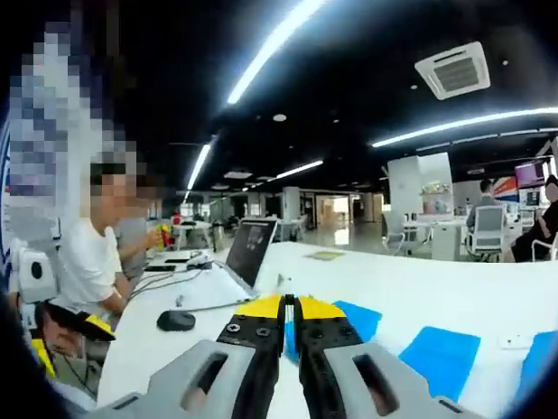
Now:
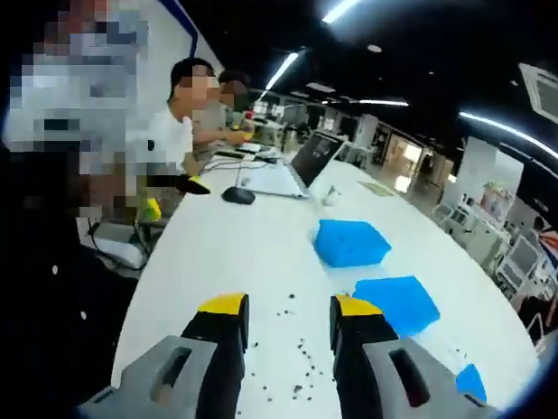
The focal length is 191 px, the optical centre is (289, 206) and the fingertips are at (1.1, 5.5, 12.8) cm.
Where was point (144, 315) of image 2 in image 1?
out of view
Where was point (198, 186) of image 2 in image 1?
[106, 334]
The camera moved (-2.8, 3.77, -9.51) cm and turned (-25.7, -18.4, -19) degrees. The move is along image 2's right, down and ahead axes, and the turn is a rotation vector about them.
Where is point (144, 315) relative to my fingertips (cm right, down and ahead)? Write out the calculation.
Match in image 1: out of view, so can't triangulate
Depth by eye ≈ 18.1 cm
Right of the camera ≈ -20.8 cm
Down from the camera ≈ 15.7 cm
Offset = (right, down, depth) - fingertips = (-20.8, 15.7, 18.1) - (1.1, 5.5, 12.8) = (-21.9, 10.2, 5.3) cm
Between the fingers? no
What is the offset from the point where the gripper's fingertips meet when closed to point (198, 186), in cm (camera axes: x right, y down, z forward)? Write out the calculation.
Match in image 1: (106, 334)
Lens distortion: too large to triangulate
Depth by eye ≈ 30.4 cm
Right of the camera ≈ -15.8 cm
Down from the camera ≈ -3.5 cm
Offset = (right, down, depth) - fingertips = (-15.8, -3.5, 30.4) - (1.1, 5.5, 12.8) = (-16.9, -9.0, 17.6) cm
Between the fingers? no
